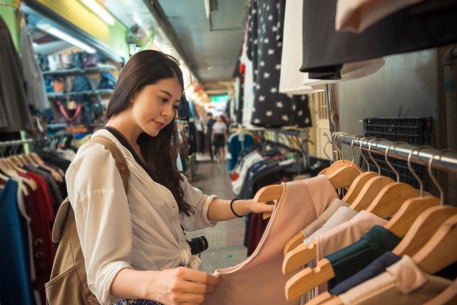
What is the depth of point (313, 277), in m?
0.580
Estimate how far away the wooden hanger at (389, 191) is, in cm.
74.5
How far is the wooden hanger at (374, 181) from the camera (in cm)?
79.3
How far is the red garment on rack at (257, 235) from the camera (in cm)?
190.4
